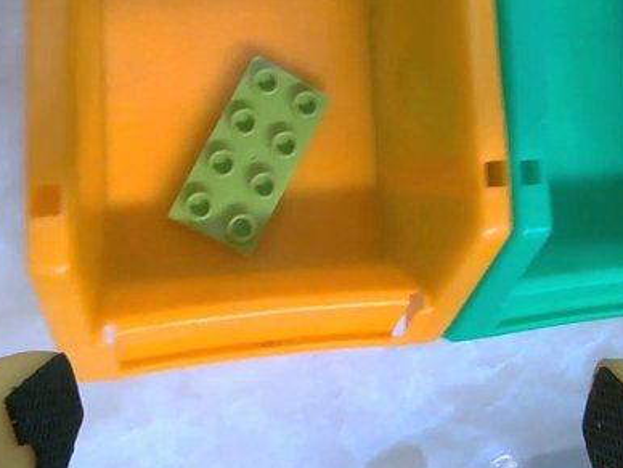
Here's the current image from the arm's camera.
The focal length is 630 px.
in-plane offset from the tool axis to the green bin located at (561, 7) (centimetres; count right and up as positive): [9.8, 1.1]
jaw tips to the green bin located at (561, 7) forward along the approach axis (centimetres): 20.0
